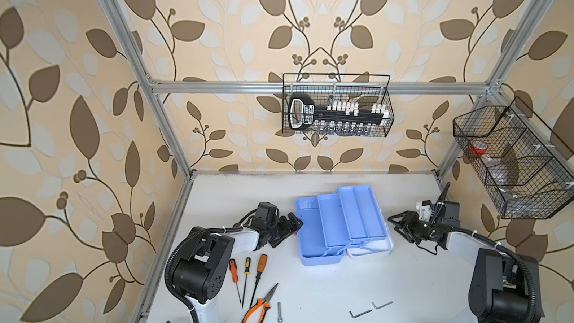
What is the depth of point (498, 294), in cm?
47.2
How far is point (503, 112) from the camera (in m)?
0.843
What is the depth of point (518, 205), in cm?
65.5
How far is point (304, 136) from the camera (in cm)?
111.3
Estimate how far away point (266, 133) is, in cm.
110.4
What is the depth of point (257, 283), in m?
0.900
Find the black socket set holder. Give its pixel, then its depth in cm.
(338, 117), 85.2 cm
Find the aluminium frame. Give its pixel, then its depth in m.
(487, 90), 0.927 m
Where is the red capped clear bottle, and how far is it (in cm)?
(479, 149), 82.1 cm
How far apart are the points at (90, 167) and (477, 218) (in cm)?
129.2
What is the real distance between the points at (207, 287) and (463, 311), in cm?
53.7
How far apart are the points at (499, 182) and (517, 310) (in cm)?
43.1
